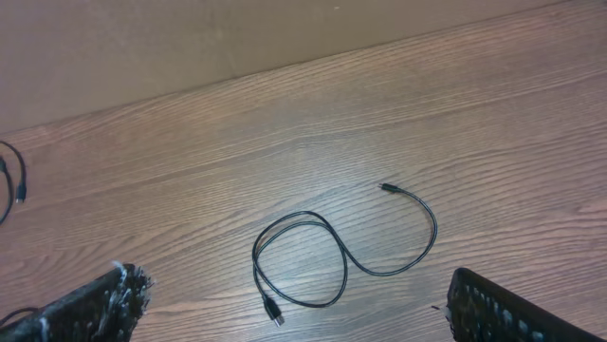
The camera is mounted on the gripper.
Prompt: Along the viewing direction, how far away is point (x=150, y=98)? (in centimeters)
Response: about 58.9 cm

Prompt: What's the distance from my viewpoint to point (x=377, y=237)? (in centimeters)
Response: about 47.7 cm

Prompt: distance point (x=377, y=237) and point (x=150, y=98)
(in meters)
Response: about 0.488 m

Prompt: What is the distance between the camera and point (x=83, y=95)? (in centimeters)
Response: about 54.3 cm

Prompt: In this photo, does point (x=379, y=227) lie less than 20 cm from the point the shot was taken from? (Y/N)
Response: N

